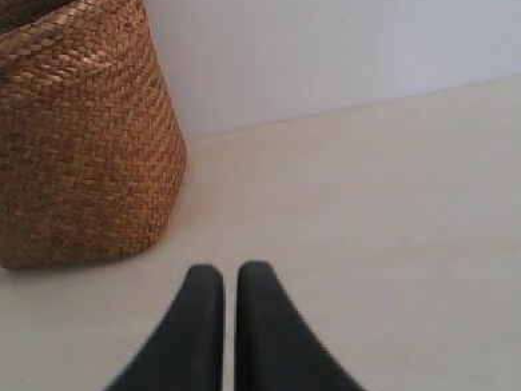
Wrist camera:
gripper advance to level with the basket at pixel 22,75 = 360 mm
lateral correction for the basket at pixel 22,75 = Left
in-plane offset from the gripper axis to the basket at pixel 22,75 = Left 146 mm / down 53 mm
